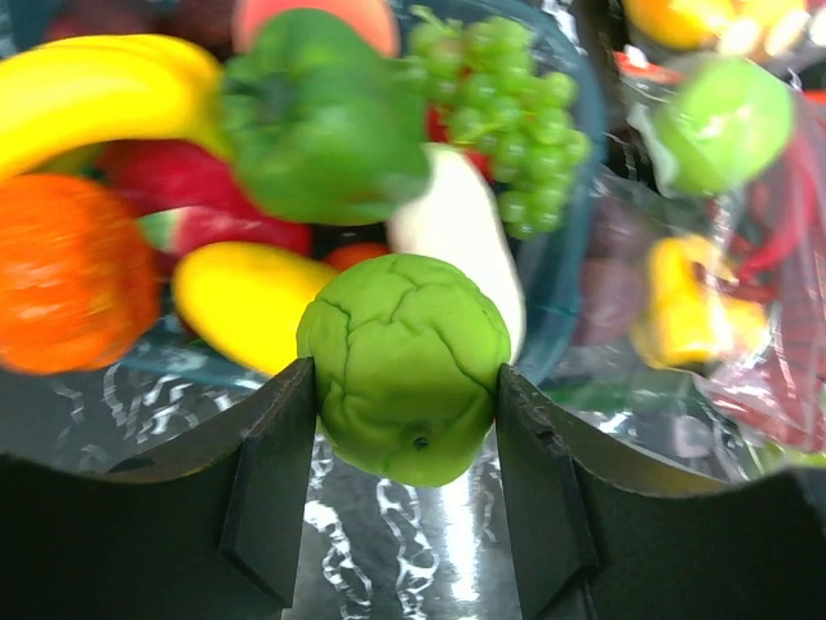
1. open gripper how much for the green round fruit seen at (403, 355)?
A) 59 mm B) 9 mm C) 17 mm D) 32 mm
A
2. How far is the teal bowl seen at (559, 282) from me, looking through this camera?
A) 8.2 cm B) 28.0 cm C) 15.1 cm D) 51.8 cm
B
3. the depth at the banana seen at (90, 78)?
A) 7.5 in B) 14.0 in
A
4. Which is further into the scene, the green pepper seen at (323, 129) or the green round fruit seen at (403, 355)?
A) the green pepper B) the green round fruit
A
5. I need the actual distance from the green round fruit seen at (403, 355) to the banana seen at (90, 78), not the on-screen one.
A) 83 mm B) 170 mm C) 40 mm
B
